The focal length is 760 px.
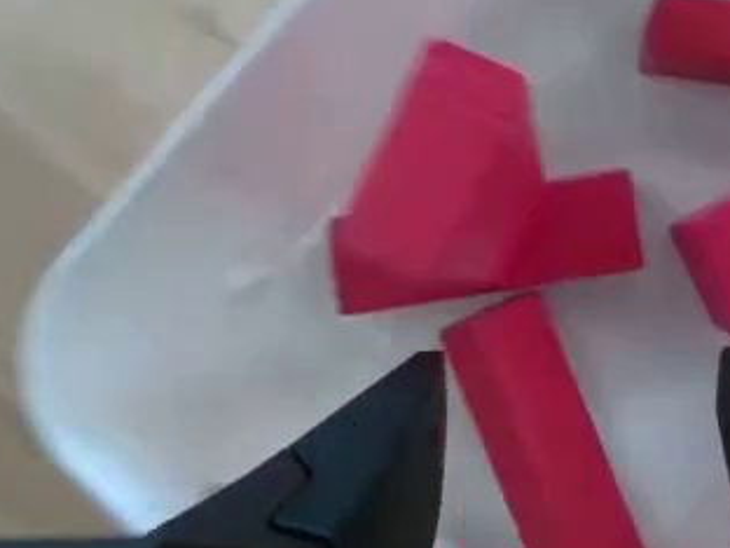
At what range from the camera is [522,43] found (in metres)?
0.193

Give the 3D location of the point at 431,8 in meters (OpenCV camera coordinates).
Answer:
(0.017, -0.068, 0.193)

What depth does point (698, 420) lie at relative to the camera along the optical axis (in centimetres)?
18.9

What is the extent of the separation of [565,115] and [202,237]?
0.309 feet

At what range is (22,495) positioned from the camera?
23.2 cm

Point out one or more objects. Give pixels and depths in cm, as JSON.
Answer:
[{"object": "red blocks", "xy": [527, 272], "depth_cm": 17.9}]

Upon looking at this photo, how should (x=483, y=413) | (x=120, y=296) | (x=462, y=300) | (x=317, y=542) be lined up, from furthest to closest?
(x=462, y=300) > (x=483, y=413) > (x=120, y=296) > (x=317, y=542)

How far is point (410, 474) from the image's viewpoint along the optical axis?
83 millimetres

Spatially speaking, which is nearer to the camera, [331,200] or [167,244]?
[167,244]

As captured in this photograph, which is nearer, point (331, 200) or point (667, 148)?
point (667, 148)

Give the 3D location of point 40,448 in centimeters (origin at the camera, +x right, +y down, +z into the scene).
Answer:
(-8.7, 4.8, 23.0)

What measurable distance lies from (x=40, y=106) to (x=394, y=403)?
179mm

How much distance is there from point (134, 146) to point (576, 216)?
4.86 inches

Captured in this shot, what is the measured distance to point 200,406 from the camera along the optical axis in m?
0.221

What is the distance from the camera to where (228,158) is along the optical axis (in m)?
0.152

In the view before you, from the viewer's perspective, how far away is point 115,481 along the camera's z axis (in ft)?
0.449

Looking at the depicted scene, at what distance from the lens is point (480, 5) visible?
0.621 ft

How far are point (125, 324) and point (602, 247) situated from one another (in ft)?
0.340
